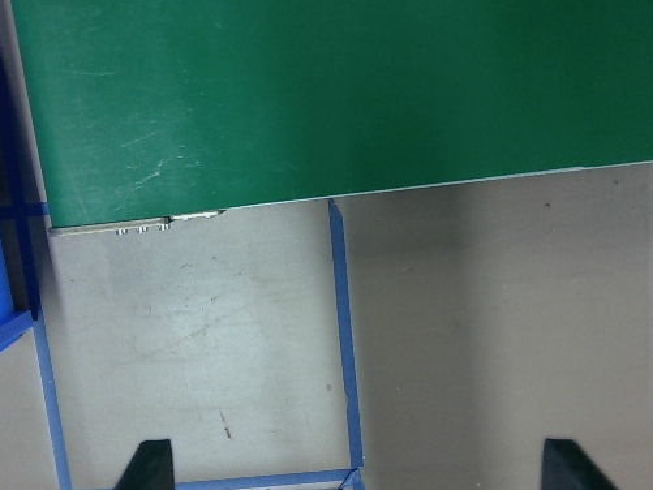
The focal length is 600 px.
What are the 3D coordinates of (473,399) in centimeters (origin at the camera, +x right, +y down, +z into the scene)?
(11.6, 12.2, 48.3)

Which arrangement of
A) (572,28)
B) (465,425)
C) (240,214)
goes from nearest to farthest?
(572,28)
(240,214)
(465,425)

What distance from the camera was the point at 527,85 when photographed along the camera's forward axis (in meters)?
0.378

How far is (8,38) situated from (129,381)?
0.894 ft

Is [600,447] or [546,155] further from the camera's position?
[600,447]

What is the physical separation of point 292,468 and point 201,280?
170 millimetres

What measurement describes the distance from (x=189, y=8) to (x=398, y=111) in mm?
143

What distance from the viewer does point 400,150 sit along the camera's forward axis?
38.1 cm

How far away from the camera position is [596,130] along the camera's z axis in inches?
15.04

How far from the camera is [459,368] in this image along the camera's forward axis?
47.8 centimetres

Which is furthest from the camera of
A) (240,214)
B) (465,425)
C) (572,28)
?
(465,425)

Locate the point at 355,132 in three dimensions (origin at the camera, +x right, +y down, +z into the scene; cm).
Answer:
(1.8, -7.1, 38.0)

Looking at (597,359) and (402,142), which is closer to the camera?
(402,142)

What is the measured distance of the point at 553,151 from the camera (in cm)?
38.3

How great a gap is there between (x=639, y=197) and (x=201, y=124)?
0.326 metres

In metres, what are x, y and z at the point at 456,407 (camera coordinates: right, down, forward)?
(0.103, 0.129, 0.484)

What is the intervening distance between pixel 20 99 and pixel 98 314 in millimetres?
171

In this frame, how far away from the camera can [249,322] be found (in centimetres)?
47.1

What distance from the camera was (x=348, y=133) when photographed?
14.95 inches

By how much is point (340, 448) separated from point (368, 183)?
230 mm

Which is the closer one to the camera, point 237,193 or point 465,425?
point 237,193

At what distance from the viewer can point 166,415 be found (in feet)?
1.584

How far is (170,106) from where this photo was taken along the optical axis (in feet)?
1.234
